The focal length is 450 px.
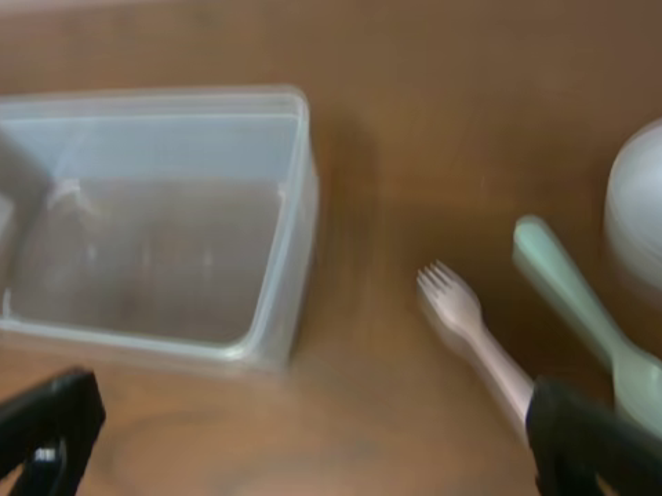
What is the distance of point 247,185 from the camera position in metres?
0.39

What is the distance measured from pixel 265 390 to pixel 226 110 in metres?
0.21

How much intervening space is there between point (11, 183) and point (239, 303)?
0.25 metres

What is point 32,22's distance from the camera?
559 millimetres

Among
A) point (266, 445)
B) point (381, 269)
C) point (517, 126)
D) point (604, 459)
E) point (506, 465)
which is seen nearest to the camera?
point (604, 459)

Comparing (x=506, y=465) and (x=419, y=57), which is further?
(x=419, y=57)

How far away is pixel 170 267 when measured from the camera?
37.2 centimetres

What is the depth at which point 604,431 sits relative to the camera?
0.242ft

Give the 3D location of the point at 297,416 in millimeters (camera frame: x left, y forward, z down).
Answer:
(24, 307, 116)

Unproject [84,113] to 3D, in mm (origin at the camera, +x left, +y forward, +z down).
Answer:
(206, 361, -112)

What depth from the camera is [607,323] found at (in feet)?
0.96

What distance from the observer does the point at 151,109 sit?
0.35 metres

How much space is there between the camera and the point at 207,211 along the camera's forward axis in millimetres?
387

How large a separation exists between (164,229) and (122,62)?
0.773ft

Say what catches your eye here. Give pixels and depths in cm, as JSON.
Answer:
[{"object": "fork", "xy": [470, 339], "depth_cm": 30.5}]

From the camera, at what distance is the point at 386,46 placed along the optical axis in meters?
0.42

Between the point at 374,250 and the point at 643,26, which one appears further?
the point at 643,26

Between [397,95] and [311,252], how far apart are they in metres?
0.16
